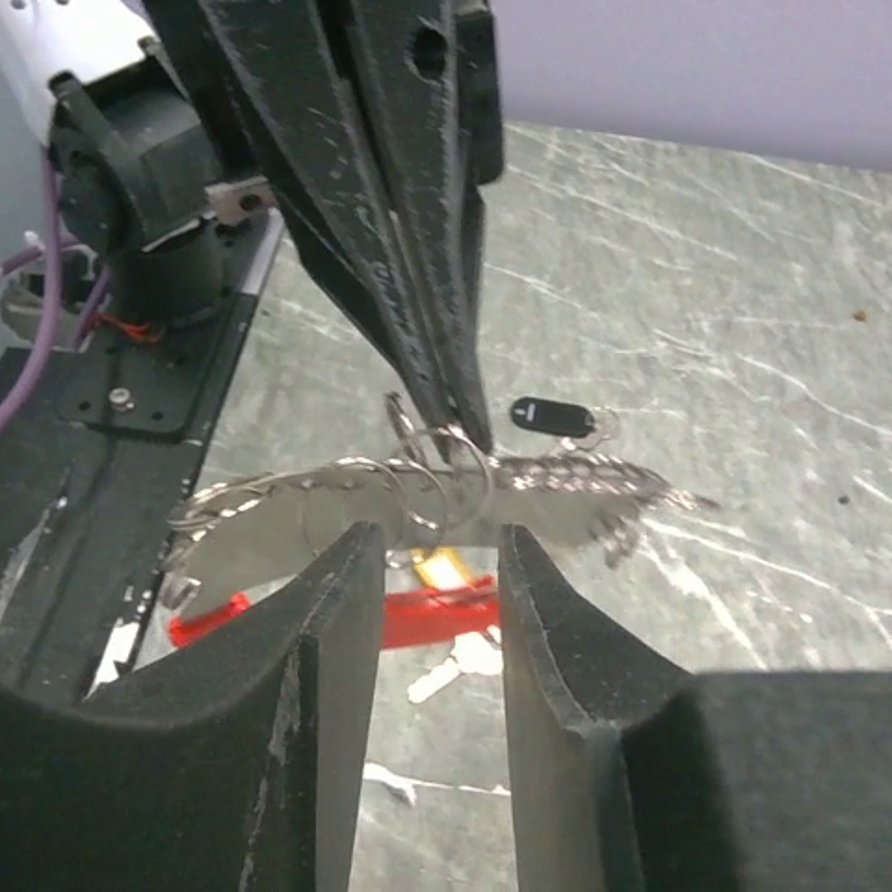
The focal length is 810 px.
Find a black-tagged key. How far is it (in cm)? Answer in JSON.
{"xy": [549, 417], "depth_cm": 46.9}
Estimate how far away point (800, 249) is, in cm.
58.2
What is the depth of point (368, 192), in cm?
15.9
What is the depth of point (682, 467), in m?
0.460
